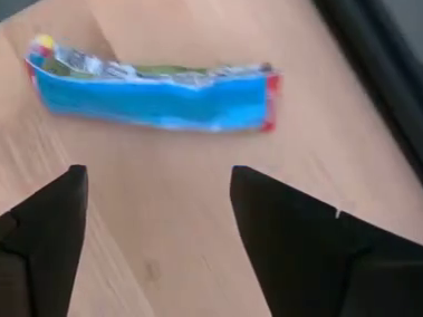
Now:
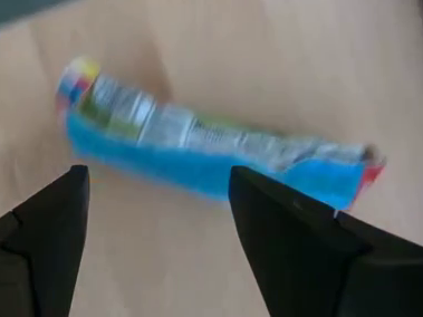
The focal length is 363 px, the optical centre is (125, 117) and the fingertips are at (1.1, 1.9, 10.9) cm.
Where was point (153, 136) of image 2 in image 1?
[103, 77]
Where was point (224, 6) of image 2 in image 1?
out of view
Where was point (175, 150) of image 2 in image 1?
[121, 86]
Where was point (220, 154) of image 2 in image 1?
[155, 84]
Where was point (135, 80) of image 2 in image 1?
[86, 49]
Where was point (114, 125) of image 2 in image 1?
[73, 74]
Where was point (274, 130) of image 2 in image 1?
[197, 69]
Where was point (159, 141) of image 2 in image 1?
[107, 79]
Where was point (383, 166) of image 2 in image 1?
[281, 75]
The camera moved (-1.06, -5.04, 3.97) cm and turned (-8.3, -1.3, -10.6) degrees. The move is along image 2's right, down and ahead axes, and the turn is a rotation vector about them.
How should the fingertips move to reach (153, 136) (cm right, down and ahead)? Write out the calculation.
In image 1: (103, 77)
Lens distortion: small
With the camera's turn undone = (103, 77) rotated by (8.3, 1.3, 10.6) degrees = (124, 20)
Disparity in y = 20 - 136 = -116 px
Pixels from centre = 20 - 117 = -97 px
Depth = (focal length * move down - pixels from centre * move ahead) / disparity = (363 * (-5.04) - (-97) * 3.97) / (-116) = (-1829.52 - (-385.09)) / (-116) = -1444.43 / (-116) = 12.5 cm
Right of the camera = (x - centre x) * depth / focal length = (153 - 125) * 12.5 / 363 = 1.0 cm
Down from the camera = (y - centre y) * depth / focal length = (136 - 117) * 12.5 / 363 = 0.7 cm
Offset = (right, down, depth) - fingertips = (1.0, 0.7, 12.5) - (1.1, 1.9, 10.9) = (-0.1, -1.2, 1.6) cm
Would the fingertips close on that exact spot? no
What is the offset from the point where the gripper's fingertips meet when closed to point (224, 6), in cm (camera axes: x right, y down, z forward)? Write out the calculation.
In image 1: out of view, so can't triangulate
Depth by eye ~ 14.8 cm
Right of the camera = (x - centre x) * depth / focal length = (224 - 125) * 14.8 / 363 = 4.0 cm
Down from the camera = (y - centre y) * depth / focal length = (6 - 117) * 14.8 / 363 = -4.5 cm
Offset = (right, down, depth) - fingertips = (4.0, -4.5, 14.8) - (1.1, 1.9, 10.9) = (2.9, -6.4, 3.9) cm
Would the fingertips close on that exact spot? no
